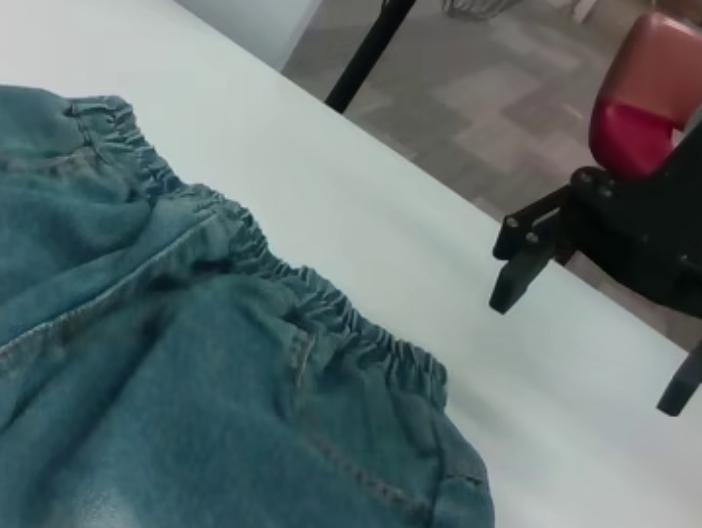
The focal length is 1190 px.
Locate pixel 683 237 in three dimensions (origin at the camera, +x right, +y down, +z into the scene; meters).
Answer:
(0.139, -0.011, 0.519)

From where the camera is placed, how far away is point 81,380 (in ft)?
1.289

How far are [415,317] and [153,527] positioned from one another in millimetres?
313

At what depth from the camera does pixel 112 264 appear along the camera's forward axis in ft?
1.528

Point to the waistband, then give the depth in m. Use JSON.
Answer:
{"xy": [282, 274], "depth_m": 0.551}

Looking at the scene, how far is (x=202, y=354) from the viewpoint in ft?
1.493

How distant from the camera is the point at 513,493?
1.772ft

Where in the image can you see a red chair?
(667,83)

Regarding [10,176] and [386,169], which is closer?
[10,176]

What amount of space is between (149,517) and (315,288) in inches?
8.26

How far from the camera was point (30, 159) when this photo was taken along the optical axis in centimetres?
49.0

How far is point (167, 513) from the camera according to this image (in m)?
0.368

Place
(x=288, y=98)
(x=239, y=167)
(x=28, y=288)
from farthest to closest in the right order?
1. (x=288, y=98)
2. (x=239, y=167)
3. (x=28, y=288)

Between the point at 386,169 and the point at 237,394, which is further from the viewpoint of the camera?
the point at 386,169

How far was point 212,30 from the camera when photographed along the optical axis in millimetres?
922

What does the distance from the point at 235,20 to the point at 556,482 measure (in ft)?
1.742

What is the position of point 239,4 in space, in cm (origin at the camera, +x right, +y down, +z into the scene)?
(-9.0, -21.1, 96.4)

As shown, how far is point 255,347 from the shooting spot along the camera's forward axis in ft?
1.596

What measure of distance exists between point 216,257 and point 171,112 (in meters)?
0.228
